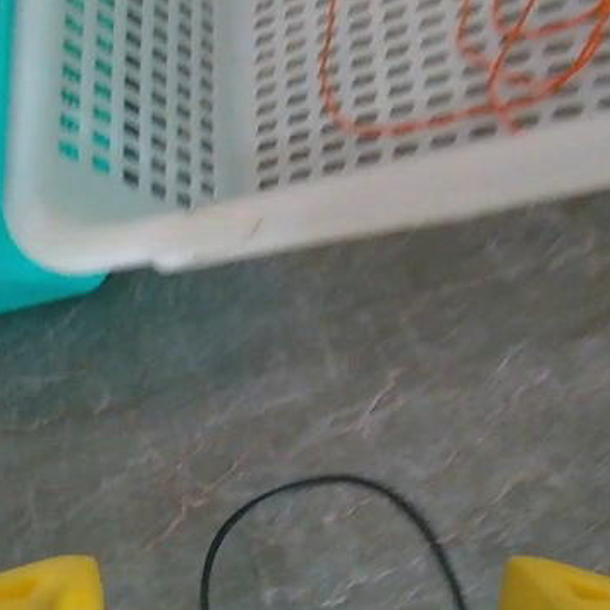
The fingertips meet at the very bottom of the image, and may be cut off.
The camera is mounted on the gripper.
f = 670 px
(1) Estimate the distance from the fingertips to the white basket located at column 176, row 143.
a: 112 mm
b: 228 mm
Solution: b
